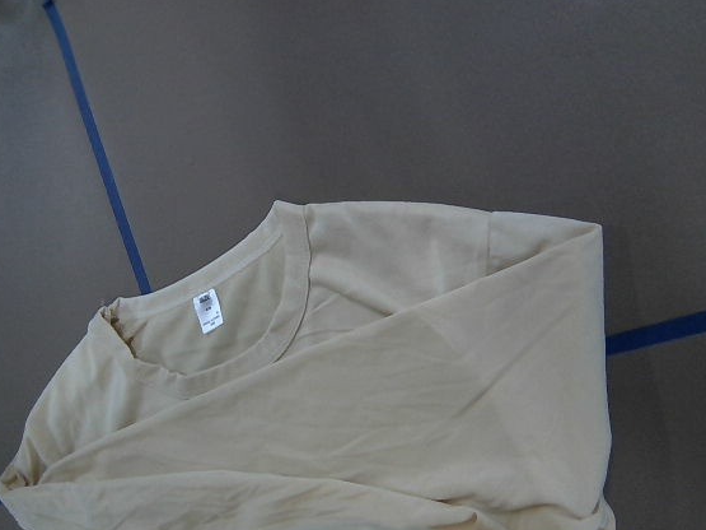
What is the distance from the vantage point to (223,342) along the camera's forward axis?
0.393 metres

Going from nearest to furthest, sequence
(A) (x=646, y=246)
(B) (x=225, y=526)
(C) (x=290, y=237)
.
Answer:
(A) (x=646, y=246)
(C) (x=290, y=237)
(B) (x=225, y=526)

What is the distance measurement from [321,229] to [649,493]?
0.745ft

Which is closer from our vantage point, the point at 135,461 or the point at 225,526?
the point at 225,526

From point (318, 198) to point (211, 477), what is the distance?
0.679 feet

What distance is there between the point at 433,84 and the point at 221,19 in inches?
5.86

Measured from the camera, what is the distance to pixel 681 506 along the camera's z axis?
0.294 meters

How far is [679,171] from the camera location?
0.282 metres

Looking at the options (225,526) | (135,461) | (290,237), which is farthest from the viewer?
(135,461)

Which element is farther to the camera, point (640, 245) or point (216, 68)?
point (216, 68)

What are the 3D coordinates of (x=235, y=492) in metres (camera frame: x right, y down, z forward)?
(-0.079, 0.153, 0.393)

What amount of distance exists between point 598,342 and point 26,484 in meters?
0.462

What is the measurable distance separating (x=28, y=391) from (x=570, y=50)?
1.549 feet

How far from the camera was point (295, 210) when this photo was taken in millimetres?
361

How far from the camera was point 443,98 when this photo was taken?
323mm

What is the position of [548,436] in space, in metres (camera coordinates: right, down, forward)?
(0.104, 0.091, 0.312)

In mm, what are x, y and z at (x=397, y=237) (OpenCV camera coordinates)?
(25, -15, 334)

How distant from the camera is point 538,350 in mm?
304

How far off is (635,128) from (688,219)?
0.167 ft

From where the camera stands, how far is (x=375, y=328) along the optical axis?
0.340 m

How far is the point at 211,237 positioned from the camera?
39.4 centimetres

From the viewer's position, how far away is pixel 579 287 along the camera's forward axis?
29.1 cm
